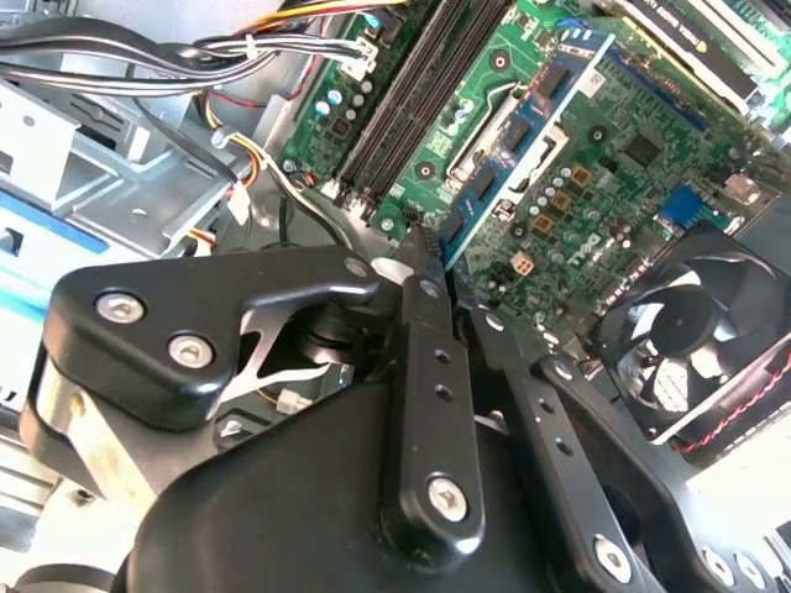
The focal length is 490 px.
The width across the black fan at <692, 328> works out to 0.09 metres.
Looking through the camera, the black fan at <692, 328> is about 0.24 metres away.
